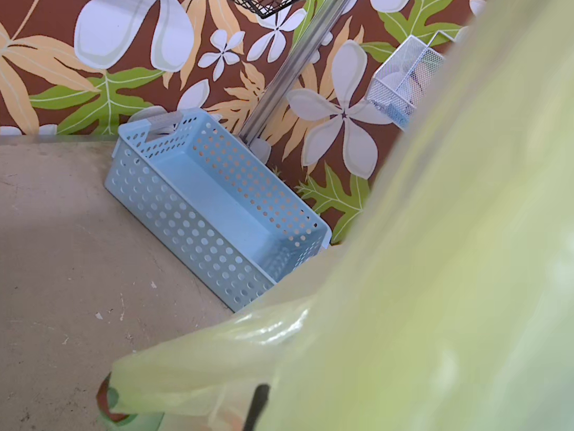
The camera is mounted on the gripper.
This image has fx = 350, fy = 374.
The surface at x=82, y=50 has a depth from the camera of 42.7 centimetres.
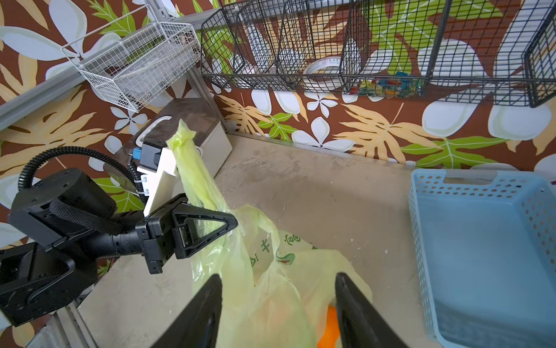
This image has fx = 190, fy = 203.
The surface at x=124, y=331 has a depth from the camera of 47.8 centimetres.
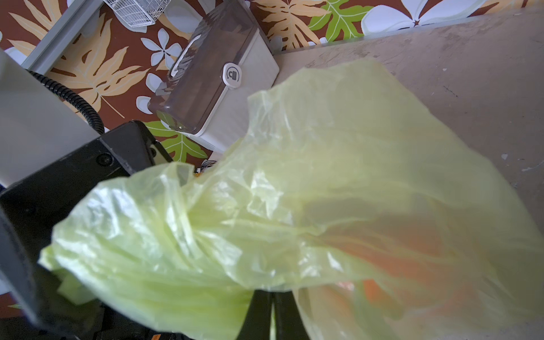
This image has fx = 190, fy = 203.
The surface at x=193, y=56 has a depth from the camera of 43.4 centimetres.
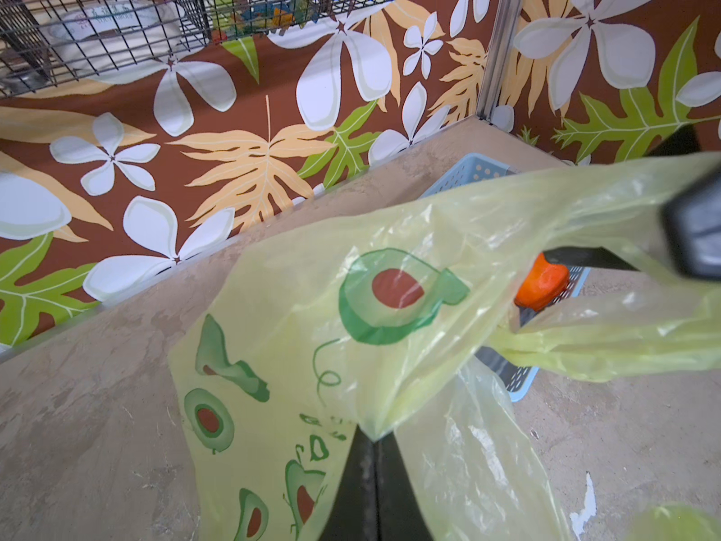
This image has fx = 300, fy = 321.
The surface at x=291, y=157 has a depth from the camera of 51.4 centimetres.
